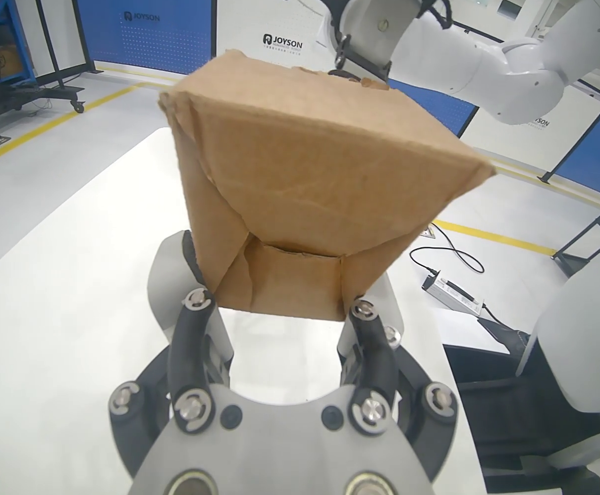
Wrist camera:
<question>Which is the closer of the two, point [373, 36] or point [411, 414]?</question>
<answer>Point [411, 414] is in front.</answer>
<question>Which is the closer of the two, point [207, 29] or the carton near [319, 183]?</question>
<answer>The carton near [319, 183] is in front.</answer>
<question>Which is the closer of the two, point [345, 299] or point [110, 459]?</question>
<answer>Point [345, 299] is in front.</answer>
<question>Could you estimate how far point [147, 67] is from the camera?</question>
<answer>I'd estimate 249.4 cm.</answer>
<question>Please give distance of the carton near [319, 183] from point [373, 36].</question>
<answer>Approximately 24.0 cm.</answer>
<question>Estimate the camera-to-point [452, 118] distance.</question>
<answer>268.2 cm from the camera.</answer>
